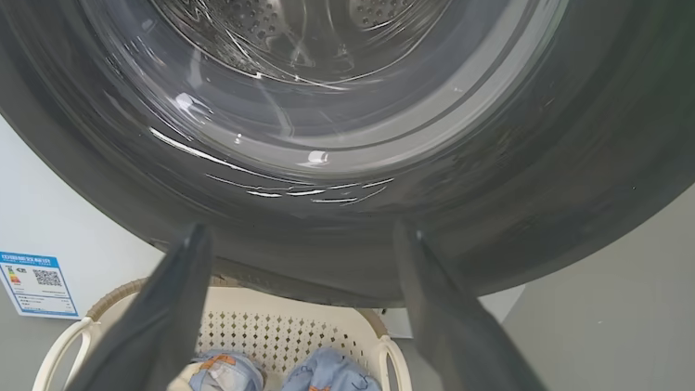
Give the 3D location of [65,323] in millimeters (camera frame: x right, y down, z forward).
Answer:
(-304, 139, 483)

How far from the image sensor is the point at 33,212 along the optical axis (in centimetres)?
38.7

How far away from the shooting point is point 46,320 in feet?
1.576

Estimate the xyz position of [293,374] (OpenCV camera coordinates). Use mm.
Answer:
(-46, 149, 396)

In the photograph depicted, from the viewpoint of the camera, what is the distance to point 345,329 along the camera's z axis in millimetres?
408

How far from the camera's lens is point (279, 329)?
433mm

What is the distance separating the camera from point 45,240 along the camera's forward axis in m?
0.405

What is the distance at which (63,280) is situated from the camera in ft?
1.423

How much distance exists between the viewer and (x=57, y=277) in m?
0.431

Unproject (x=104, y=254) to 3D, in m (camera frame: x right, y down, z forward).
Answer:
(-0.226, 0.056, 0.417)

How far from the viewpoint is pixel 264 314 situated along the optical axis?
0.427 metres

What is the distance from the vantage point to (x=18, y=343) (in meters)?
0.457
